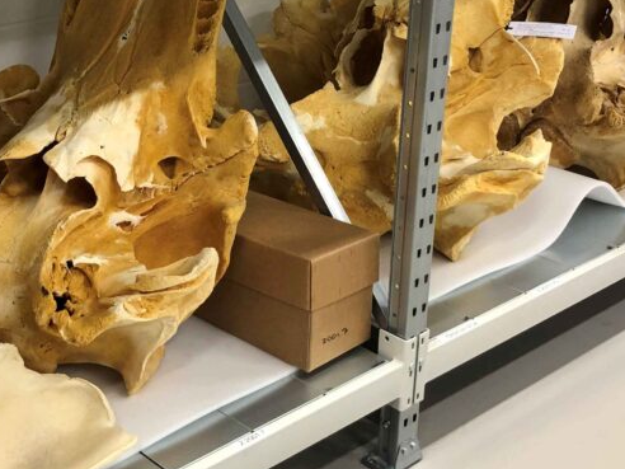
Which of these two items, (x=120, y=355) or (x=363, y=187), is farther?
(x=363, y=187)

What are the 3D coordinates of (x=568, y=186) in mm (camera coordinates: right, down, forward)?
(412, -80, 1813)

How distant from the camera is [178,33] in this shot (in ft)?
4.14

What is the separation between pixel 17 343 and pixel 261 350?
1.08ft

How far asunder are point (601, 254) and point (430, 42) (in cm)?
58

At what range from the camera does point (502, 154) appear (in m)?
1.50

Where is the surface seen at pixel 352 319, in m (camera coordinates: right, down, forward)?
(0.05, 0.11, 1.37)

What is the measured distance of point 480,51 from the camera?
5.24 ft

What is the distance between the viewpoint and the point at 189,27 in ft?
4.13

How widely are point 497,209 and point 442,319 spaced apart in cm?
19

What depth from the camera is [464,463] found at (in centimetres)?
151

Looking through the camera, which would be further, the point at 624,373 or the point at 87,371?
the point at 624,373

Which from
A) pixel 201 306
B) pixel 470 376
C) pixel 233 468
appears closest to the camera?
pixel 233 468

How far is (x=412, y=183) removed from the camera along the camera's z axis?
4.38ft

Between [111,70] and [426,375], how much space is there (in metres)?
0.57

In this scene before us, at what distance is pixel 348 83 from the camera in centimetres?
154

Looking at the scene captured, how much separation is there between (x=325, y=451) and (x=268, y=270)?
332mm

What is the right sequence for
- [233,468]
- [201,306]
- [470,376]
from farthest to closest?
1. [470,376]
2. [201,306]
3. [233,468]

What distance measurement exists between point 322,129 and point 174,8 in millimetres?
315

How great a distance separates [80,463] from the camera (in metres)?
1.07

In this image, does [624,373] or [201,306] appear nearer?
[201,306]

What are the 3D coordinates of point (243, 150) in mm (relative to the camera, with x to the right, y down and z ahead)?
(-82, -99, 1275)

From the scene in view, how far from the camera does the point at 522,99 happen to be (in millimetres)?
1567
